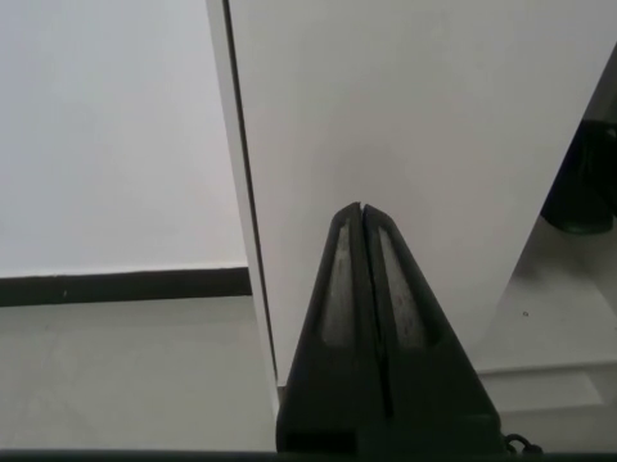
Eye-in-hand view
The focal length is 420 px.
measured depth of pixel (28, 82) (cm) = 59.8
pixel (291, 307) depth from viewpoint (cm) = 44.9
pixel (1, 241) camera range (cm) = 77.7
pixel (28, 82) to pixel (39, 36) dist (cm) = 7.1
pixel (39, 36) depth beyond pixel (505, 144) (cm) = 22.5
